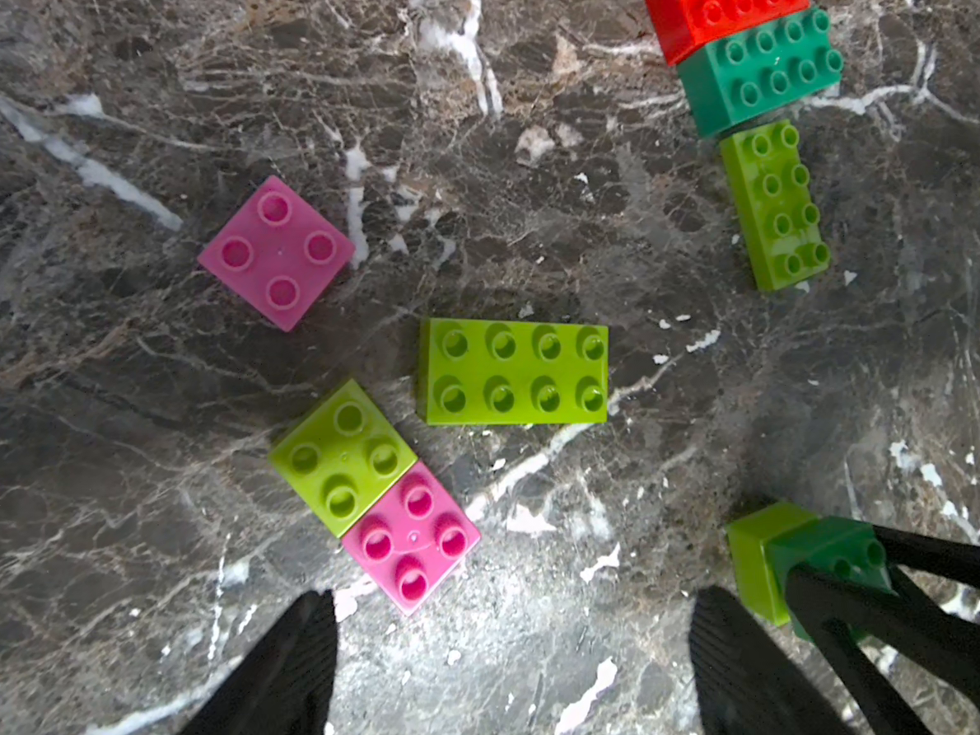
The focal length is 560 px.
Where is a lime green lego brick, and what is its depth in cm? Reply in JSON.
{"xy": [778, 215], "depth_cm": 22.9}
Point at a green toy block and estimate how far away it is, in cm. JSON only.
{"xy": [498, 369], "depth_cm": 18.2}
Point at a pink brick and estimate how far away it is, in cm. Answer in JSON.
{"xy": [279, 253], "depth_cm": 16.3}
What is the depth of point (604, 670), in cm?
20.8
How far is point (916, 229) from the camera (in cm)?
27.4
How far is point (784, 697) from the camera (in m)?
0.069
